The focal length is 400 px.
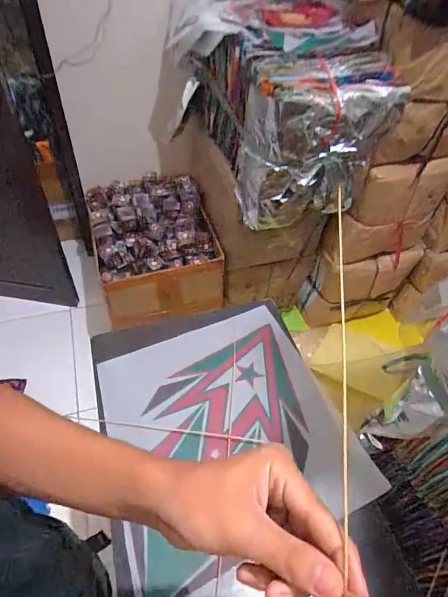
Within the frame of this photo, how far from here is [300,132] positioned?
953 millimetres

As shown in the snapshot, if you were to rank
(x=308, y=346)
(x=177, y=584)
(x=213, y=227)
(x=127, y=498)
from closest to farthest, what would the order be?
(x=127, y=498) < (x=177, y=584) < (x=213, y=227) < (x=308, y=346)

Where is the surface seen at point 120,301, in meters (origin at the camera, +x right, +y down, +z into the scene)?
(-0.375, 0.010, 1.435)

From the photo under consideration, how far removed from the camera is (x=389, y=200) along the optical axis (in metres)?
1.33

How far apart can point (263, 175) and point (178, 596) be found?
3.039 feet

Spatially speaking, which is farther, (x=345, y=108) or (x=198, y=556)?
(x=345, y=108)

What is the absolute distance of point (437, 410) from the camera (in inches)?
23.89

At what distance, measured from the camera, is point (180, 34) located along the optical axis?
3.837ft

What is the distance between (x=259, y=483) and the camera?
26.3 centimetres

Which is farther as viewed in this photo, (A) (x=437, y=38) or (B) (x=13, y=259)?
(B) (x=13, y=259)

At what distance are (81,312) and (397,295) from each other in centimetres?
141.8

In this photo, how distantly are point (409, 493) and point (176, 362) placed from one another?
1.597 ft

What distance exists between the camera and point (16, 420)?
12.72 inches

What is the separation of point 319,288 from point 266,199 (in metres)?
0.71

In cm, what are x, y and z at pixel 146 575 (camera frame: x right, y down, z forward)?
(-10.7, 38.3, 54.9)

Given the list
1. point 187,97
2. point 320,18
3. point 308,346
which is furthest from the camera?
point 308,346

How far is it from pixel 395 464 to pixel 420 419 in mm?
138

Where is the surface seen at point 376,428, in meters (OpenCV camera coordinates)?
(0.272, 0.232, 0.709)

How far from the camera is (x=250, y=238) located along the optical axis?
1439mm

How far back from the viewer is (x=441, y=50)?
100.8 cm

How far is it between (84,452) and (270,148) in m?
0.91

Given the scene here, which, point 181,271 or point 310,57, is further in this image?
point 181,271

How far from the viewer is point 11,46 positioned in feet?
4.73
